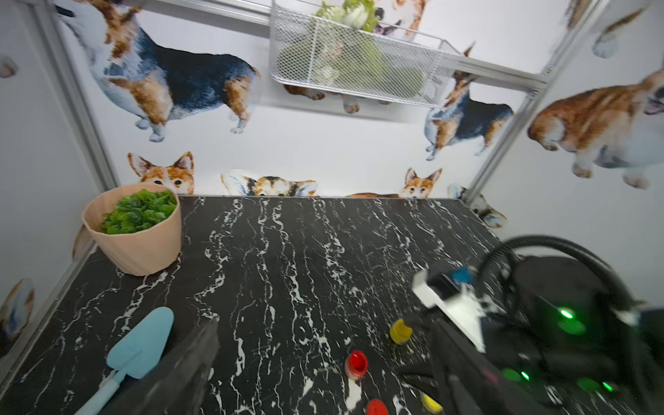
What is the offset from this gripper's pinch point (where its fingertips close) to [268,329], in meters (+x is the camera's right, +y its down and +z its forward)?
(-0.103, 0.164, 0.324)

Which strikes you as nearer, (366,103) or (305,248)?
(305,248)

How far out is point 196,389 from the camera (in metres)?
0.081

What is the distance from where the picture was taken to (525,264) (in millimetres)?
239

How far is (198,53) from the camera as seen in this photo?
1.612ft

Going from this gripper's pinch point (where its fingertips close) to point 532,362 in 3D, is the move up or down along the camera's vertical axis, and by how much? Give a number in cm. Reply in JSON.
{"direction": "down", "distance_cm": 10.1}

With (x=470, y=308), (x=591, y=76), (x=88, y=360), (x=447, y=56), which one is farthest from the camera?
(x=591, y=76)

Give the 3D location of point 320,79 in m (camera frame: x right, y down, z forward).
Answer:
(-0.009, -0.227, 0.458)

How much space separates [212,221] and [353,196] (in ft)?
1.501

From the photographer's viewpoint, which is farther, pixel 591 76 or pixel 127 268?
pixel 591 76

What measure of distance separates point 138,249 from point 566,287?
55.7cm

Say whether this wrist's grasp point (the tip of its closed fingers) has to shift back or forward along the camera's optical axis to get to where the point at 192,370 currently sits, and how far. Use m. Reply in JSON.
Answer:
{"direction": "back", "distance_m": 0.018}

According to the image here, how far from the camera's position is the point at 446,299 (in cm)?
26.4

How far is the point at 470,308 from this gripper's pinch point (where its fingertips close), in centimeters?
25.3

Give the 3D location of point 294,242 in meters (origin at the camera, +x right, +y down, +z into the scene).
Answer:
(-0.077, 0.093, 0.583)

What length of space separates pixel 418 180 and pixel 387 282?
44.7 cm

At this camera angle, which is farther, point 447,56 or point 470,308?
point 447,56

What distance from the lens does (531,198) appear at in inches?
29.82

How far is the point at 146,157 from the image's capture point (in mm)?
582

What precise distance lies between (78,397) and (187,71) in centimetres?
54.8

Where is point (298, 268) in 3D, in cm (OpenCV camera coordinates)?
(-6.1, 14.0, 52.7)

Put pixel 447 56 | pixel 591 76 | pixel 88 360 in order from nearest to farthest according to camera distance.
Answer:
1. pixel 88 360
2. pixel 447 56
3. pixel 591 76

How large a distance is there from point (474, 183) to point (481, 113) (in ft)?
0.891

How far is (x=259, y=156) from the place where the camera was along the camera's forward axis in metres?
0.665

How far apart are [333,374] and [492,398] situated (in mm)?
43

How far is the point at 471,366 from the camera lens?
0.233 ft

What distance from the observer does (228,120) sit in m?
0.587
